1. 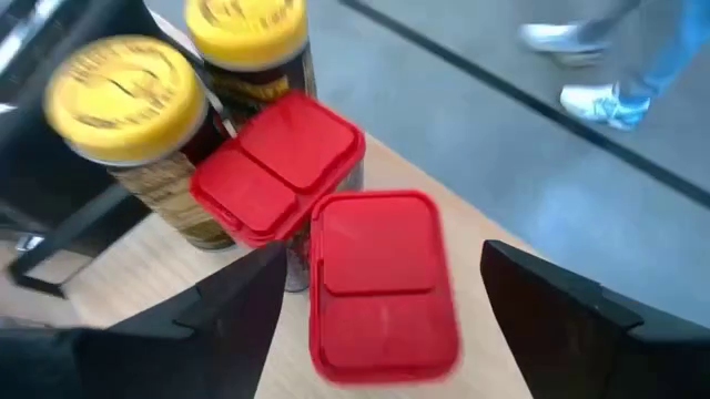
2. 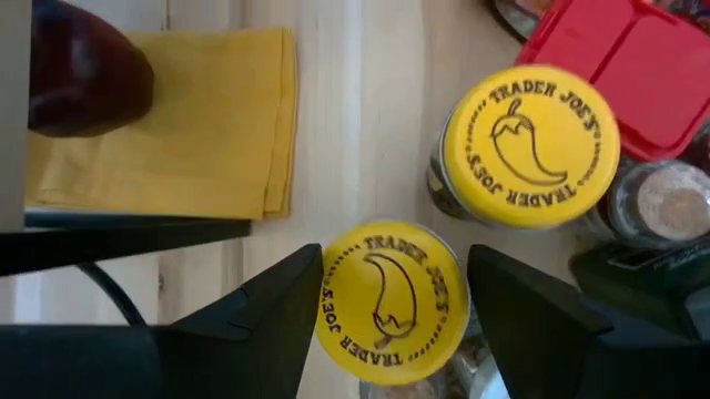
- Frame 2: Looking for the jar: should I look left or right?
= right
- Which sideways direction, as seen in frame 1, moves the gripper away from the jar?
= right
